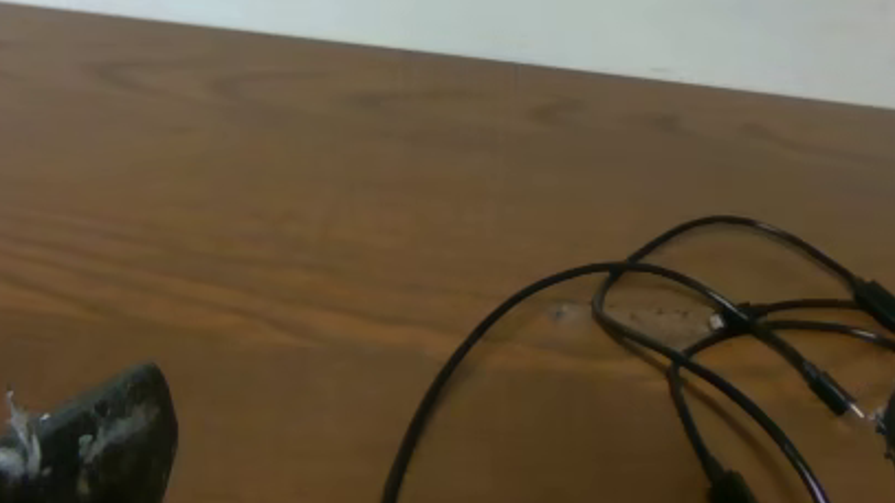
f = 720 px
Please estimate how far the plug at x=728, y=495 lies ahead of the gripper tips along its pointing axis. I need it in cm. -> 12.1
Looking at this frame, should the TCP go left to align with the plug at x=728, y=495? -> no
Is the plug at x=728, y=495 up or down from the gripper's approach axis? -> down
